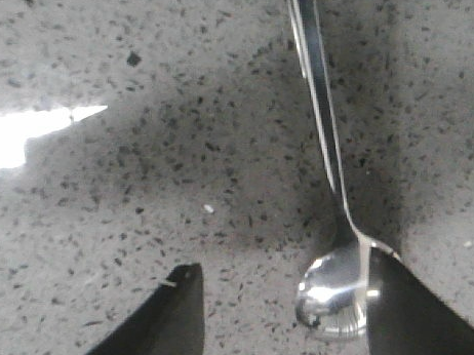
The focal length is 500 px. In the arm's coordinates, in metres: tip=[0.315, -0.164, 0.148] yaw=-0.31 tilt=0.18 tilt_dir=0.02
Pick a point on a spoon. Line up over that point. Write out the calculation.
Spoon: pixel (334, 293)
Where the gripper would land: (269, 232)
Offset right in the picture ≈ 0.019 m
Offset up in the picture ≈ -0.020 m
Picture right, in the arm's axes = (cos(yaw), sin(yaw)) = (cos(-0.31), sin(-0.31)) = (0.952, -0.305)
Picture up, in the arm's axes = (-sin(yaw), cos(yaw)) = (0.305, 0.952)
Move = offset right × picture right + offset up × picture up = 0.019 × (0.952, -0.305) + (-0.020) × (0.305, 0.952) = (0.012, -0.025) m
New position = tip + move = (0.315, -0.164) + (0.012, -0.025) = (0.327, -0.189) m
Distance to move = √(0.012² + (-0.025)²) = 0.028 m
Lined up already (within 0.02 m)? 0.028 ≥ 0.02, so no
